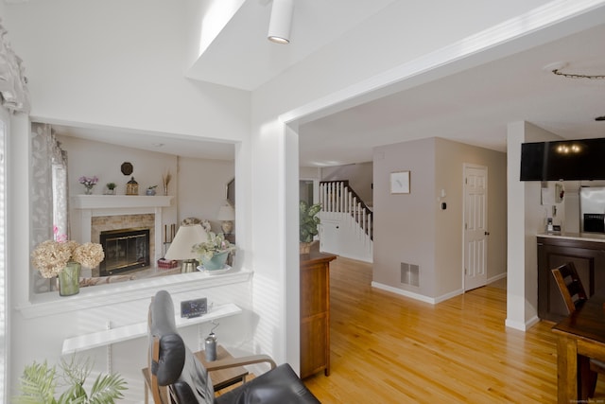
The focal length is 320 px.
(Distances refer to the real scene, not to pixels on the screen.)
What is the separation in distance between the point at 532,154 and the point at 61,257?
4244 millimetres

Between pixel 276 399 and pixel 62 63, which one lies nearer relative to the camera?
pixel 276 399

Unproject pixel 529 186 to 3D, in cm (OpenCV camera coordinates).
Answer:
(257, -17, 356)

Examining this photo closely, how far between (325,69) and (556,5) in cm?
113

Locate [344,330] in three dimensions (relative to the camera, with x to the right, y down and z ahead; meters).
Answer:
(0.47, 1.45, 3.55)

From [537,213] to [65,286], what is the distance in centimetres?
464

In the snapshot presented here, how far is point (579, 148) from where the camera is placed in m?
3.26

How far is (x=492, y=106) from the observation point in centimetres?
296

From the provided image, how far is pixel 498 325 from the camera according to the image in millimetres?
3637

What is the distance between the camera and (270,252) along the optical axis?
2.41m

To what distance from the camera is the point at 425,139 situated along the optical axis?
4.46m

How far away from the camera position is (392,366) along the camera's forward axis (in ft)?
9.17

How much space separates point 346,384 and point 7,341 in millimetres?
2230

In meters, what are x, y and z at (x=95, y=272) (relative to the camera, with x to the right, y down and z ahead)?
(-3.25, 1.11, 4.94)

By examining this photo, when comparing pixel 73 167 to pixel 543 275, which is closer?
pixel 543 275

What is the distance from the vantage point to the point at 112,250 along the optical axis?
17.0ft

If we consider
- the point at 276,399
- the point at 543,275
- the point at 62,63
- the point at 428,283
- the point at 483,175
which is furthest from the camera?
the point at 483,175

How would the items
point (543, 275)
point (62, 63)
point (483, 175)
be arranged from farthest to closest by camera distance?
point (483, 175), point (543, 275), point (62, 63)

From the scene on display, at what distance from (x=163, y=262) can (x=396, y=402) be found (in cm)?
442

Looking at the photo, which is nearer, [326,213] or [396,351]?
[396,351]

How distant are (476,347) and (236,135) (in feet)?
10.0

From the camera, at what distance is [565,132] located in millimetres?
4156

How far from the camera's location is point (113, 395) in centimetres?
129
